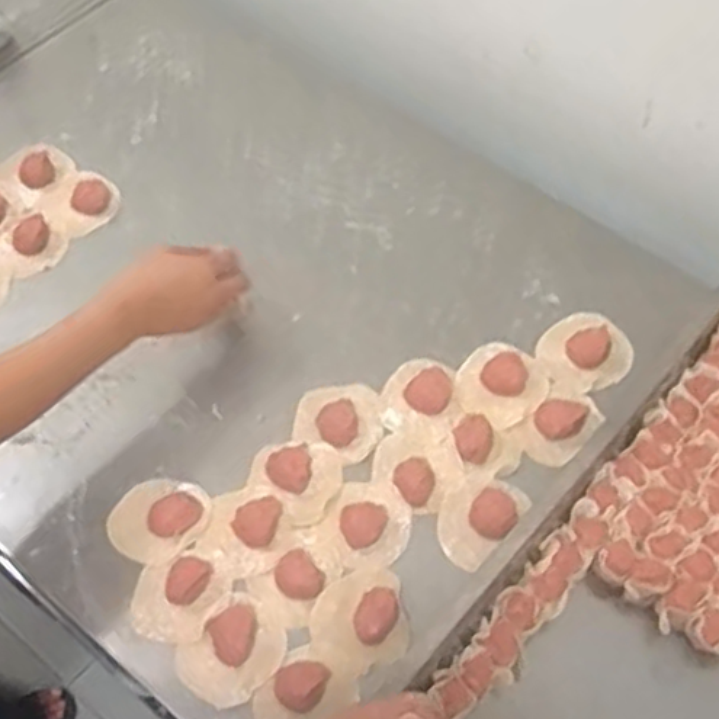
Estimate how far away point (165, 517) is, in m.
0.725
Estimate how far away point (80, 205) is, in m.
0.902
